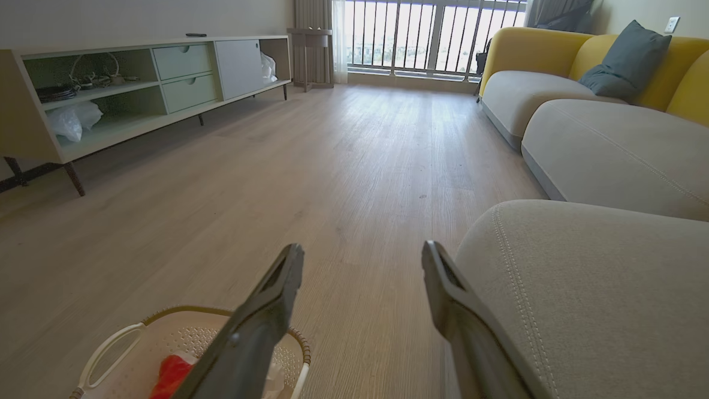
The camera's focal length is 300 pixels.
(1) Camera-wise, the spot at pixel (216, 27) or the spot at pixel (88, 287), which is closer?
Solution: the spot at pixel (88, 287)
(2) How much further from the camera does the spot at pixel (250, 159) appear to be than the spot at pixel (603, 131)?
Solution: 55 cm
(3) The spot at pixel (684, 384) vs the spot at pixel (346, 103): is the first one nearer the camera? (Y/N)
Solution: Y
